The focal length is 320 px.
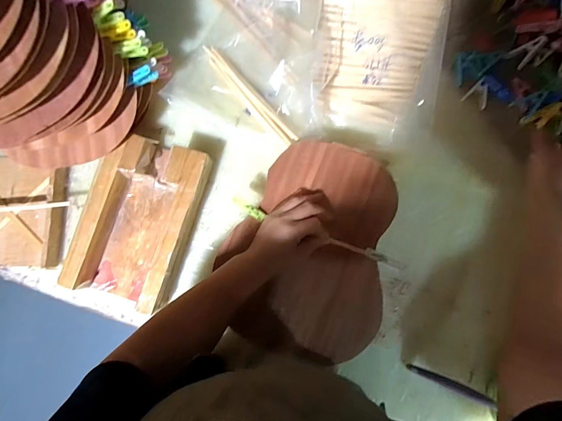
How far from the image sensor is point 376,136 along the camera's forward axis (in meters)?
0.567

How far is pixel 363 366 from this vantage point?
0.525 meters

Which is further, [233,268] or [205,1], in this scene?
[205,1]

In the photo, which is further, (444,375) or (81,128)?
(444,375)

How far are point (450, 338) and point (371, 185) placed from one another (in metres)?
0.274

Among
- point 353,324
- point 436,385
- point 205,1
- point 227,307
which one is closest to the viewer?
point 227,307

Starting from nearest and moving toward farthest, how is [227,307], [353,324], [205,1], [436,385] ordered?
[227,307] → [353,324] → [436,385] → [205,1]

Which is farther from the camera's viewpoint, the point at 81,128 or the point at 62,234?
the point at 62,234

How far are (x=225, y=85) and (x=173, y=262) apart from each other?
33.0 cm

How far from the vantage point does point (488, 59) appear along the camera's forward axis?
1.861 feet

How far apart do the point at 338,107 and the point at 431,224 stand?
0.250 meters

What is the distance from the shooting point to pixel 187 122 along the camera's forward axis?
0.566 meters

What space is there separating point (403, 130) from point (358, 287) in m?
0.274

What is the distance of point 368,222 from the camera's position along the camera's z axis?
485 mm

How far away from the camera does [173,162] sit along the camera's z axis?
0.502m

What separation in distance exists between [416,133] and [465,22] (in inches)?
8.31

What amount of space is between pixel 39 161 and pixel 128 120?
0.561 feet

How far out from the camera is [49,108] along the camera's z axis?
1.260 ft

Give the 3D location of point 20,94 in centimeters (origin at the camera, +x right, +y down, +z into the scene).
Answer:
(-30.5, -13.6, 34.2)

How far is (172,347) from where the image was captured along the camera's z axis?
35.8 centimetres

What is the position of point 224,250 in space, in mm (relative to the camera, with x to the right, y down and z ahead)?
(-89, 63, 487)

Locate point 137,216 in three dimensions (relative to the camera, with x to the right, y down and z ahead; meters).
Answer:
(-0.254, 0.010, 0.539)

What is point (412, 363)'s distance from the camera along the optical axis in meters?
0.528
